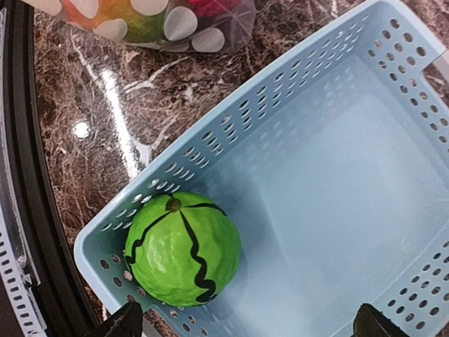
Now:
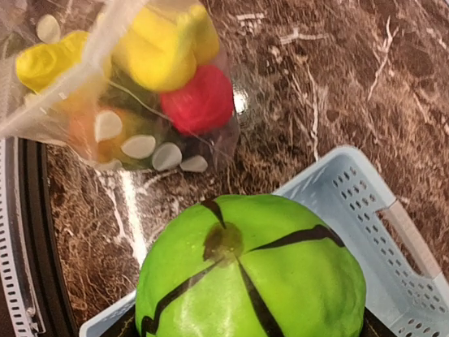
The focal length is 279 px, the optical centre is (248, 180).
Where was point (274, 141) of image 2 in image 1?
[294, 20]
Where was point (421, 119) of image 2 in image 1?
[438, 8]
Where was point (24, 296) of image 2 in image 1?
[14, 243]
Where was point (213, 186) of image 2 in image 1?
[232, 67]
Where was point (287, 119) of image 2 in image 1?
[304, 1]
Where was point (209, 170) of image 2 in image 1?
[225, 50]
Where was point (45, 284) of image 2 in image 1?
[36, 222]
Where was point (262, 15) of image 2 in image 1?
out of view
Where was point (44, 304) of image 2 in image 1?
[36, 248]
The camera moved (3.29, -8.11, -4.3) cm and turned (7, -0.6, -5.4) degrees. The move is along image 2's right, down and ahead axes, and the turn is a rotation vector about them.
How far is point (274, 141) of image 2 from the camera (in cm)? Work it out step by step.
Match in image 1: (294, 20)
Lens distortion: too large to triangulate
Depth by eye ≈ 30.5 cm
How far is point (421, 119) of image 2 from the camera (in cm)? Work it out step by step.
Match in image 1: (438, 8)
Lens distortion: too large to triangulate
Depth by eye ≈ 30.9 cm
